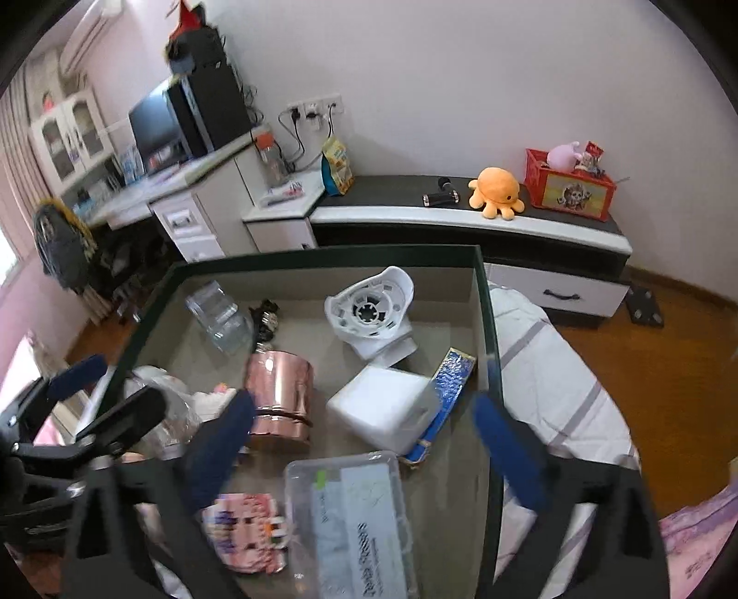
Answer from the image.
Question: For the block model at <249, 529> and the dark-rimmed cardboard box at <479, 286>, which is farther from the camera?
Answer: The dark-rimmed cardboard box.

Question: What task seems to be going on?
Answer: Picking up or sorting small items

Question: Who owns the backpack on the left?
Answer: Can't tell from the photo

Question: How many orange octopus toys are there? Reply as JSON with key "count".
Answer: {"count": 1}

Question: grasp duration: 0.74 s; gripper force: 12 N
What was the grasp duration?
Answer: The grasp duration was 0.74 s.

